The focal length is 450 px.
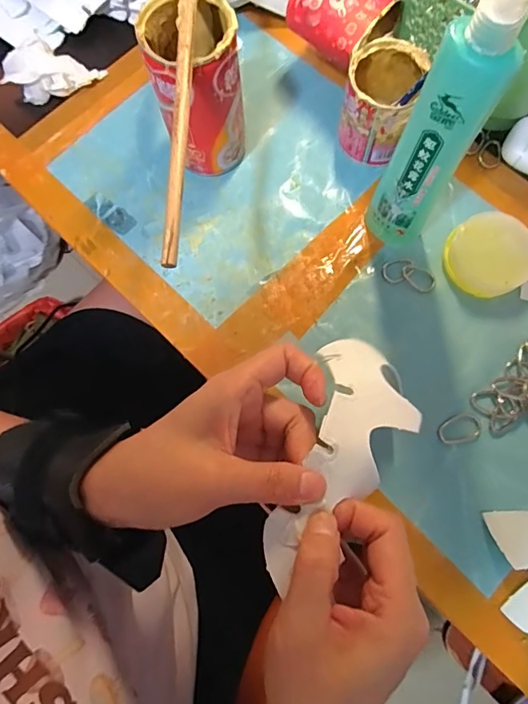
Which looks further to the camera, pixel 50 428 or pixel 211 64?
pixel 211 64

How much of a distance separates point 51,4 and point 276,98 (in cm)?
23.3

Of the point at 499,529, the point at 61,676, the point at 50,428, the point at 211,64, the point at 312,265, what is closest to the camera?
the point at 61,676

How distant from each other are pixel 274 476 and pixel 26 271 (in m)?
1.083

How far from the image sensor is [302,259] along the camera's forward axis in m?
0.382

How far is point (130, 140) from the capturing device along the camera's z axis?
409 millimetres

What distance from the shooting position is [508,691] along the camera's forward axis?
0.490 m

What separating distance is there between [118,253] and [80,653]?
280 mm

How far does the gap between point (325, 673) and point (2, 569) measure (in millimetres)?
161

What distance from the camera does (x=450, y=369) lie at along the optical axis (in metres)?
0.357

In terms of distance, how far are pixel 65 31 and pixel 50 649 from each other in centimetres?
50.9

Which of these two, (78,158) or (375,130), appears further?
(78,158)

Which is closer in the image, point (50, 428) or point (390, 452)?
point (50, 428)

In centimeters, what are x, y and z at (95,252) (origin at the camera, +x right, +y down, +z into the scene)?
(-14.3, -8.5, 39.0)

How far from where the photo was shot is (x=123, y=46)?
43.8 cm

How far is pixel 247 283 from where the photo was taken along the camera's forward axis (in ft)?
1.255

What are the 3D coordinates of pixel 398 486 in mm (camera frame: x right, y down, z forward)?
(100, 100, 340)

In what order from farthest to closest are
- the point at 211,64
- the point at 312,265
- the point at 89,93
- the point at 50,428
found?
the point at 89,93 > the point at 312,265 > the point at 211,64 > the point at 50,428

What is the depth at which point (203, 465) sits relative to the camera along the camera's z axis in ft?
0.697

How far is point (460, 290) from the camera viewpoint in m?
0.371

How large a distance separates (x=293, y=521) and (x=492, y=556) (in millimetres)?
185

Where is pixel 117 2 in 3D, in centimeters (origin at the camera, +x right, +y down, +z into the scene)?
(-14.1, -33.5, 43.0)

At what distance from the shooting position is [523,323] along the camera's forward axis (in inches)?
14.24
